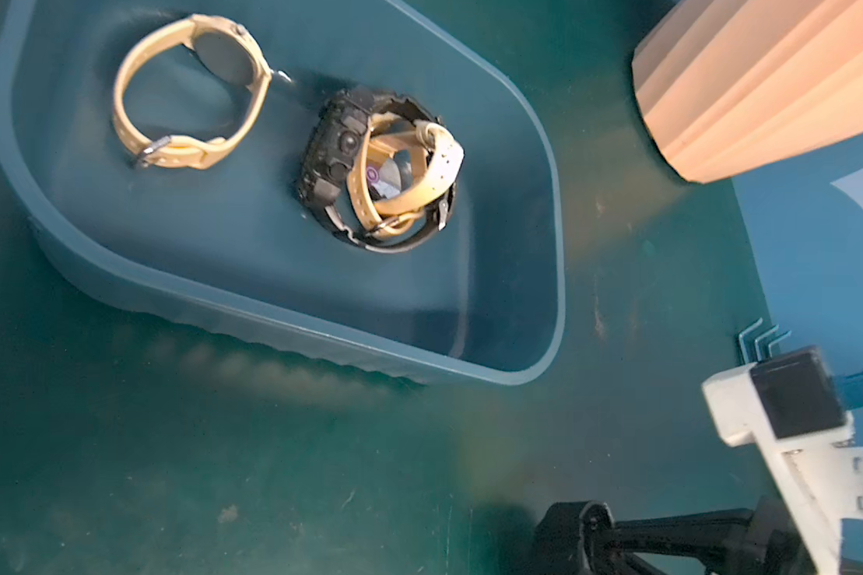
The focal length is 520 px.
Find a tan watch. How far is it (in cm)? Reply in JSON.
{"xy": [214, 36], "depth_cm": 23.3}
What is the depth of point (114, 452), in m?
0.20
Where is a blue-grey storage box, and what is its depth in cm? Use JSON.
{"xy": [193, 247], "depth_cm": 22.7}
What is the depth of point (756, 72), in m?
0.42
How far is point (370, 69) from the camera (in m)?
0.27
